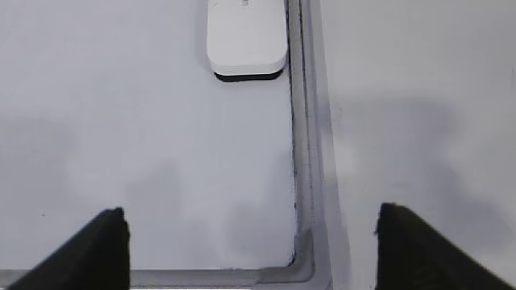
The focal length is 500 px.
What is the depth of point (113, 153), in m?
0.359
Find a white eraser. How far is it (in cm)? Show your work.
Pixel: (247, 20)
Opposite edges: (208, 17), (285, 17)
Size in pixels = 285 − 208 = 77 px
Actual size ≈ 6.2 cm
Distance from the camera = focal length × actual size ÷ size in pixels = 500 × 6.2 ÷ 77 = 40.3 cm
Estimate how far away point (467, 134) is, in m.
0.361
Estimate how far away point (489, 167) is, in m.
0.344
